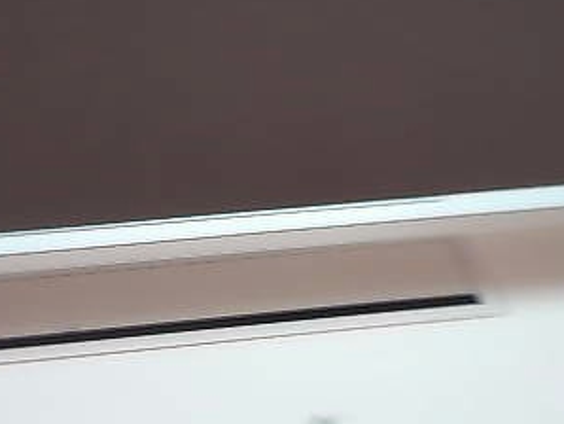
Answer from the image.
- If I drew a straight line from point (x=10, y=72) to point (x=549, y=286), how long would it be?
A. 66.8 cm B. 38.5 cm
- B.
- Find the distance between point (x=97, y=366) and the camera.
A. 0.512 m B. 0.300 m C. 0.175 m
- A.
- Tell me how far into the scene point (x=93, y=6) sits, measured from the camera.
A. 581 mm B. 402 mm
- A.
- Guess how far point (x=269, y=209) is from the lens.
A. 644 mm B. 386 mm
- A.
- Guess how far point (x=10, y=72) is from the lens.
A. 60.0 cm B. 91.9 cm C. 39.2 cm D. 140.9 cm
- A.
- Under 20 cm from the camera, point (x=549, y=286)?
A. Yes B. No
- B.
